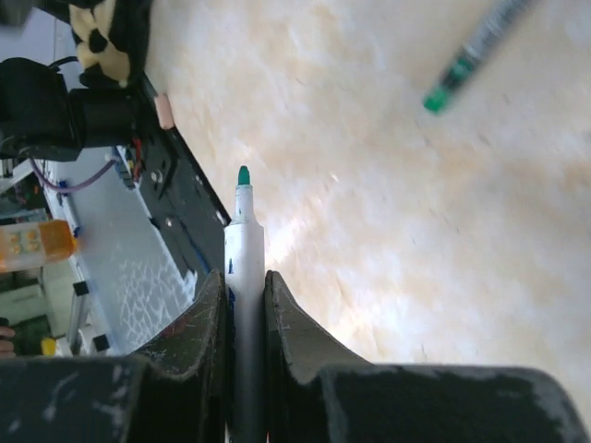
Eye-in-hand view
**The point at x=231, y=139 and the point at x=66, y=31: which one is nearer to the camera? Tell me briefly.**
Closer: the point at x=231, y=139

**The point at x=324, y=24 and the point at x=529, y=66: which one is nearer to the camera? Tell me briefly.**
Closer: the point at x=529, y=66

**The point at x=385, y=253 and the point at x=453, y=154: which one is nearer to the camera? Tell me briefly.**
Closer: the point at x=453, y=154

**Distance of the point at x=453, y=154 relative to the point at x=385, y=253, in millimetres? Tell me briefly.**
They're about 68 mm apart.

